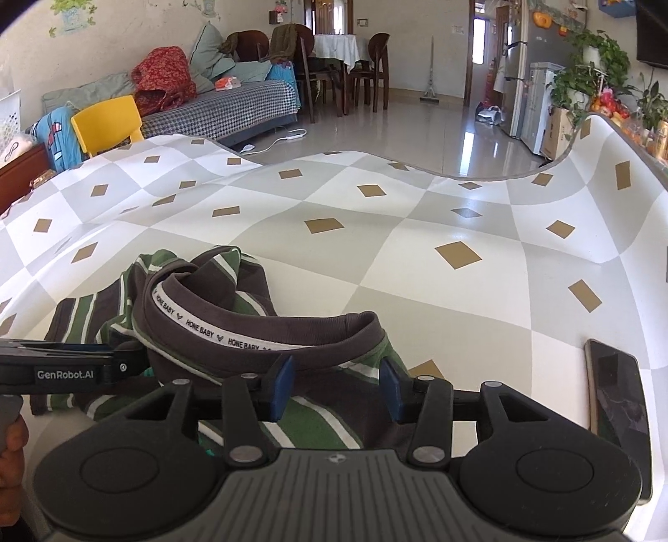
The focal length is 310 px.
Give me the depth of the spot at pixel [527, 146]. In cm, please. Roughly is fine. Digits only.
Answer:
202
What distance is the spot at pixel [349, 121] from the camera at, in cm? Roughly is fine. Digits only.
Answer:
227
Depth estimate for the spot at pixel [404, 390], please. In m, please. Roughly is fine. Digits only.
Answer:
0.10
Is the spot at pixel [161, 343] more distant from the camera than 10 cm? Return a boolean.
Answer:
True
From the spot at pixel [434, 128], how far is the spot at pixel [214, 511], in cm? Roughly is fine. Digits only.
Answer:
276
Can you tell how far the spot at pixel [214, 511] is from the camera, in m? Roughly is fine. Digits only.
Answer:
0.04
